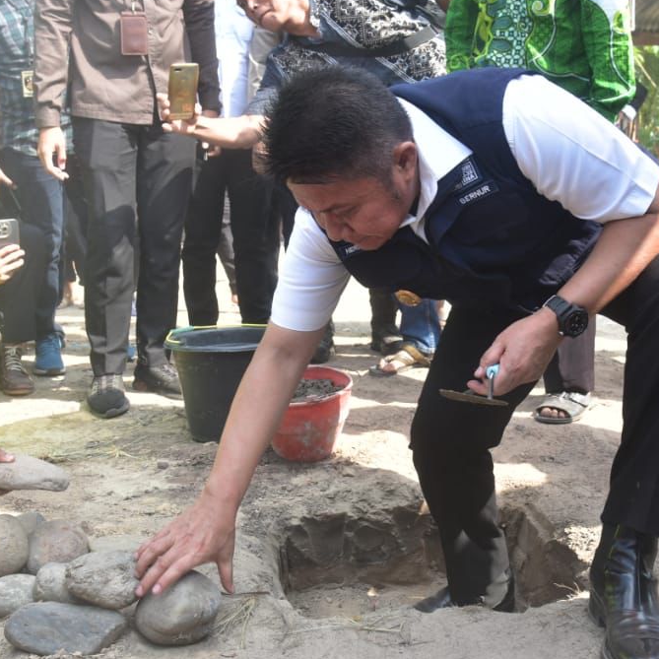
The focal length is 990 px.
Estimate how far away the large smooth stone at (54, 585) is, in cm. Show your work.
Edges: (34, 599), (74, 599)
Real span ~ 9.6 cm
Span in pixels = 74 - 34 = 40 px
Depth = focal length * real span / span in pixels = 990 * 9.6 / 40 = 237.6 cm
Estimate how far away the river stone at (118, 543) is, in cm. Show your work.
Edges: (90, 542), (143, 542)
Real span ~ 13.8 cm
Span in pixels = 143 - 90 = 53 px
Depth = focal length * real span / span in pixels = 990 * 13.8 / 53 = 257.8 cm
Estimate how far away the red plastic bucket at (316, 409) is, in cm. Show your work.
Edges: (330, 366), (296, 463)
Real span ~ 35.0 cm
Span in pixels = sqrt((330 - 296)**2 + (463 - 366)**2) = 103 px
Depth = focal length * real span / span in pixels = 990 * 35.0 / 103 = 336.4 cm
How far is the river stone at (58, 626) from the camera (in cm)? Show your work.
Edges: (4, 629), (125, 629)
Real span ~ 27.3 cm
Span in pixels = 125 - 4 = 121 px
Depth = focal length * real span / span in pixels = 990 * 27.3 / 121 = 223.4 cm
